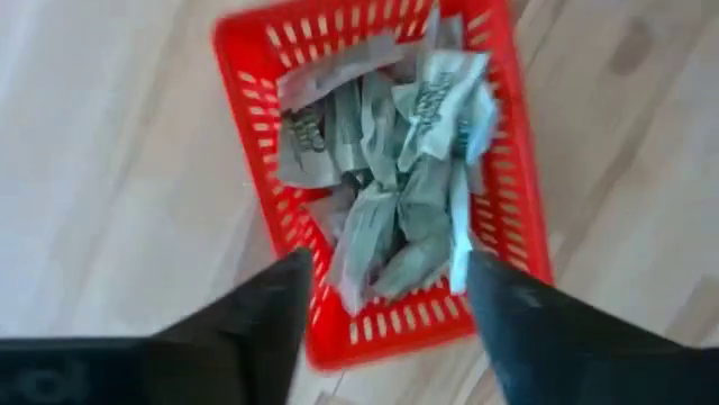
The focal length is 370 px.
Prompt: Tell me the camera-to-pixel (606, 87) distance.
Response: Roughly 19.9 centimetres.

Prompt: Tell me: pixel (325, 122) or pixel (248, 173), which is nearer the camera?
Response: Pixel (325, 122).

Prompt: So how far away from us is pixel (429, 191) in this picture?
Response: Roughly 16.3 centimetres.

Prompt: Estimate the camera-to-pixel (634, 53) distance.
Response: Roughly 19.7 centimetres.

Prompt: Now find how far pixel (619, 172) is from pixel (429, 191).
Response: Roughly 12.8 centimetres.

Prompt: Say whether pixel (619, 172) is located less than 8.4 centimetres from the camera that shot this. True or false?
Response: False.

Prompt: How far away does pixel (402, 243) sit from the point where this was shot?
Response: Roughly 18.3 centimetres.

